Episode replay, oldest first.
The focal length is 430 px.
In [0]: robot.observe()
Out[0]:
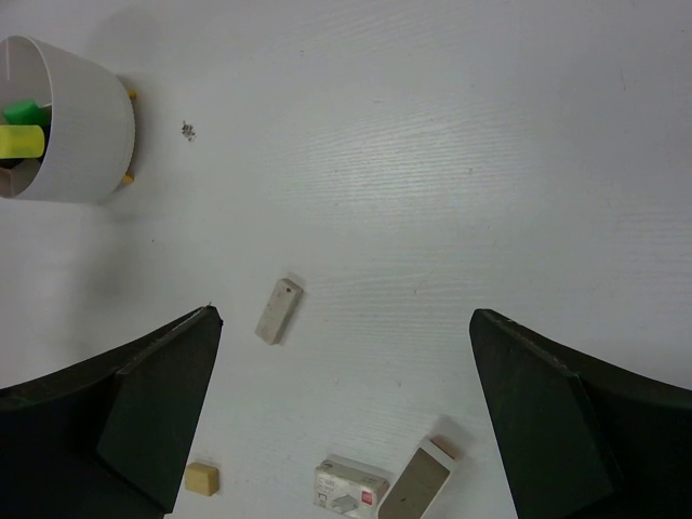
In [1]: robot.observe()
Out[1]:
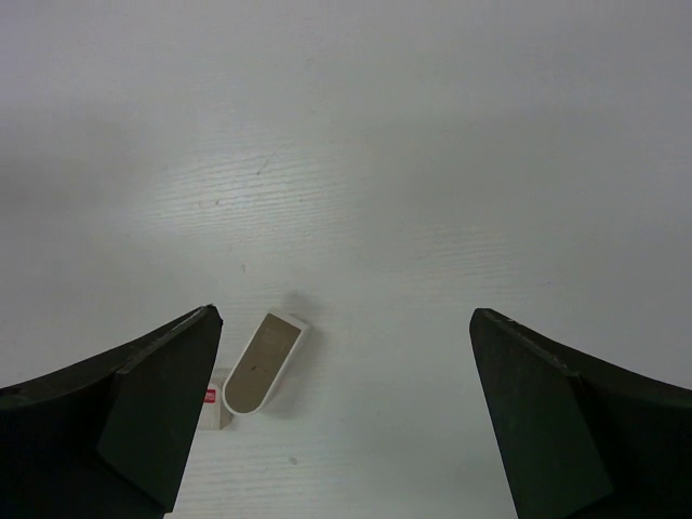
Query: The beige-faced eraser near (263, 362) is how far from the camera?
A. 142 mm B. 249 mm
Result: B
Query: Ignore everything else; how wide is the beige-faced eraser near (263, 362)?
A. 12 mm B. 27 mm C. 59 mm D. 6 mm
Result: B
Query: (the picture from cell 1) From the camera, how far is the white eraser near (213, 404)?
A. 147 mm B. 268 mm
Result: B
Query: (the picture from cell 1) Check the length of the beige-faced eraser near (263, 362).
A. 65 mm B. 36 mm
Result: A
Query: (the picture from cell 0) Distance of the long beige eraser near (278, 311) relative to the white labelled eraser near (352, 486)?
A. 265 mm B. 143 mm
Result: B
